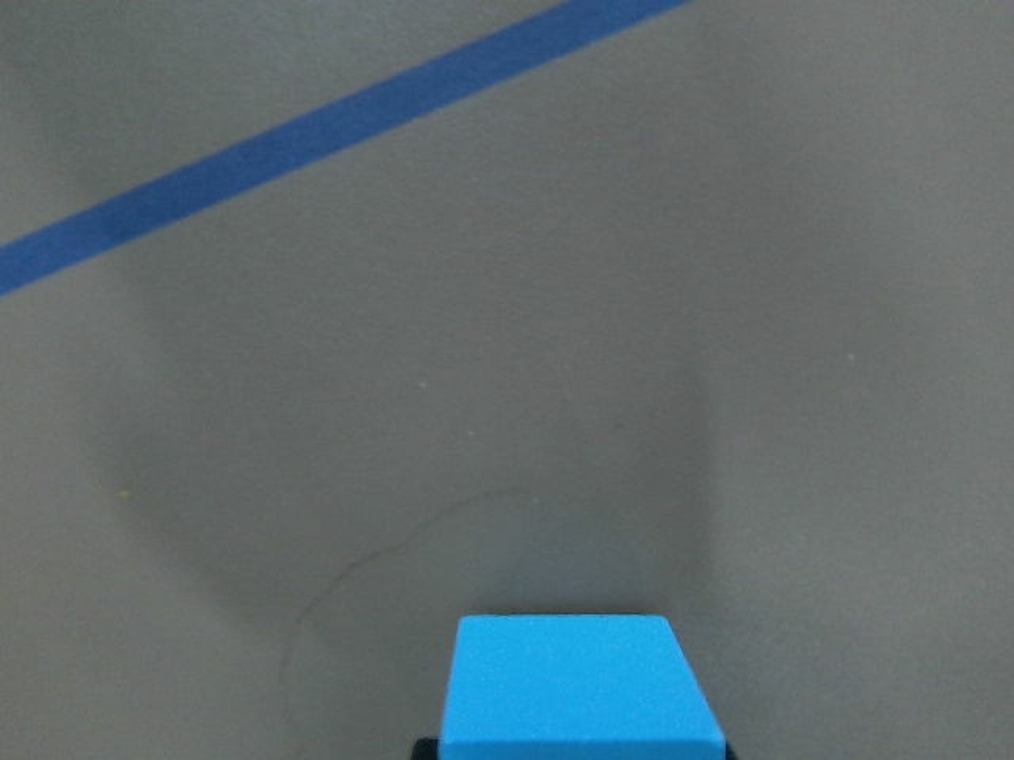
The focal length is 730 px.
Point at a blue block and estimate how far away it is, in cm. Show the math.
Pixel: (547, 687)
Edges: (449, 687), (699, 687)
Size in the image = 699 - 449 = 250 px
Physical size ≈ 4.7 cm
Depth = focal length * physical size / size in the image = 730 * 4.7 / 250 = 13.7 cm
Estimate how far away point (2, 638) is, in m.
0.180
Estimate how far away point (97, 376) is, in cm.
17.2
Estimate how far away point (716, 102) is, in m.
0.165
